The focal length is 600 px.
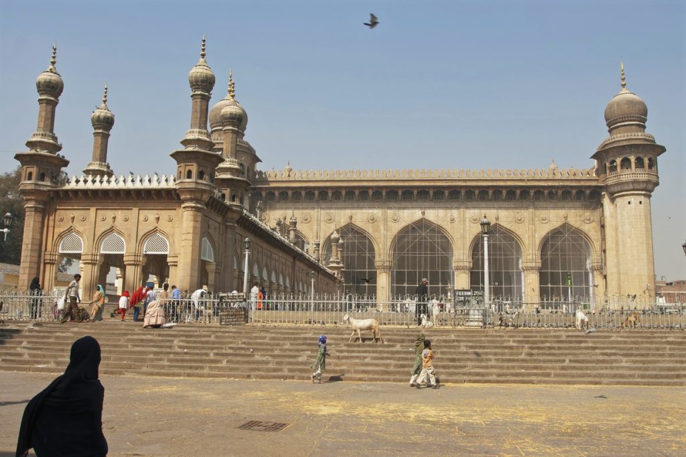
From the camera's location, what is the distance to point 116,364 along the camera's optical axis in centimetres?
1058

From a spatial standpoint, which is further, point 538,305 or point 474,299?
point 538,305

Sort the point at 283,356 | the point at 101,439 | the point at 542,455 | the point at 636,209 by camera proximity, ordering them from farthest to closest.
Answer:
the point at 636,209
the point at 283,356
the point at 542,455
the point at 101,439

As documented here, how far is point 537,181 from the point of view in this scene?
39281 mm

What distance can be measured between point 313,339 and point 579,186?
3172cm

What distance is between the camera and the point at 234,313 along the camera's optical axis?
1397 centimetres

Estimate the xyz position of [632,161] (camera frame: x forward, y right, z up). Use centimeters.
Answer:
(3656, 1754, 404)

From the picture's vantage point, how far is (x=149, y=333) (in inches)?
480

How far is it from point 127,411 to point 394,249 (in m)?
34.5

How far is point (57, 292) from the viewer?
48.8 ft

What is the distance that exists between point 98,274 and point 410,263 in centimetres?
2691

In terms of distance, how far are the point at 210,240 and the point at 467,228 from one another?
25756 mm

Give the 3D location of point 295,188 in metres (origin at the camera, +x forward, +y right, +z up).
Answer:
(40.72, -3.24, 2.69)

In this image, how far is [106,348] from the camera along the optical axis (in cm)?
1135

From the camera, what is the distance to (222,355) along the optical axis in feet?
36.4

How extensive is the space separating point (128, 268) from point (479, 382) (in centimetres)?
1031

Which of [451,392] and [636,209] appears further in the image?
[636,209]

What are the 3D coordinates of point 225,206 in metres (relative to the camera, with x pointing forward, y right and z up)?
(17.81, -3.47, 0.64)

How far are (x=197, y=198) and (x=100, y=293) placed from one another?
335 centimetres

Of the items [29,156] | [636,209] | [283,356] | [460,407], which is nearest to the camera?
[460,407]

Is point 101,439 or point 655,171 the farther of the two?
point 655,171

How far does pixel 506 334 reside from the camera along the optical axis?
1218cm

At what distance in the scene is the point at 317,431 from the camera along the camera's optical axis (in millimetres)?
5785
